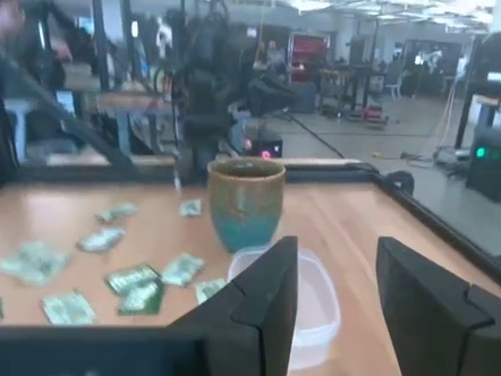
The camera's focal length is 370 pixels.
For the fingers to point straight at the packets near column 137, row 279, how much horizontal and vertical travel is needed (cm)? Roughly is fine. -> left 20cm, down 17cm
Quick one: lateral offset from the jaws to the mug near column 244, row 202 (cm)? Roughly is fine. -> left 8cm
Please report the distance between the fingertips and the bin near column 306, row 298. (in cm) Roughly is fine. -> approx. 30cm
Along the tool's pointing axis, how far past the tip is the packets near column 137, row 279 (cm)? Roughly is fine. -> approx. 26cm
How far does the hand have to reach forward to get level with the mug near column 244, row 202 (cm)? Roughly is fine. -> approx. 31cm
